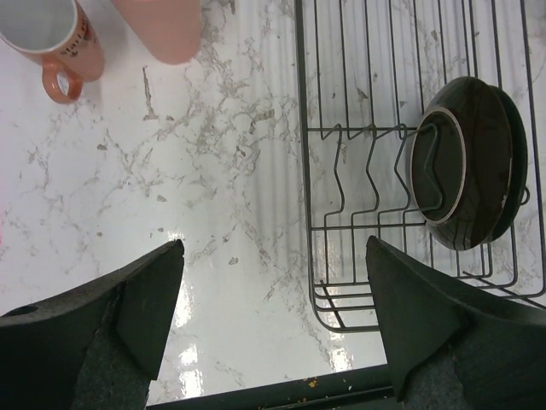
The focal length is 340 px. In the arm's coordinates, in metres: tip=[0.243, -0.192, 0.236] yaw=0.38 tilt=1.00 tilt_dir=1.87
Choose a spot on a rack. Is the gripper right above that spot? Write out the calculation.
Rack: at (306, 171)
Spot straight below the gripper: (252, 246)
Offset right in the image ~ 0.060 m
Offset up in the image ~ 0.082 m
Image right, in the arm's axes = (cos(yaw), sin(yaw)) = (cos(0.38), sin(0.38)) = (0.929, 0.371)
Image up, in the arm's axes = (-sin(yaw), cos(yaw)) = (-0.371, 0.929)
Move = offset right * image right + offset up * image up = 0.060 * (0.929, 0.371) + 0.082 * (-0.371, 0.929) = (0.025, 0.098) m
Target = tip + move = (0.243, -0.192) + (0.025, 0.098) = (0.268, -0.094) m
Distance to move = sqrt(0.025**2 + 0.098**2) = 0.101 m
Lined up (within 0.02 m)? 0.101 >= 0.02, so no
